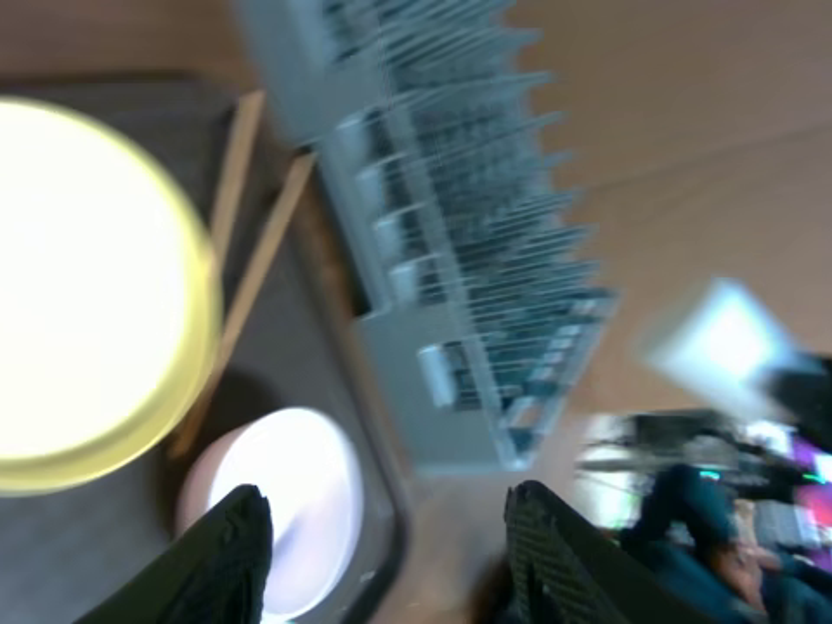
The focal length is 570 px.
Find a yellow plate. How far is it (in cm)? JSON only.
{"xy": [21, 286], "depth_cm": 28.0}
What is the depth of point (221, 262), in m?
0.381
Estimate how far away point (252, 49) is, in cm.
43.9
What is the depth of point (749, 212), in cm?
78.7
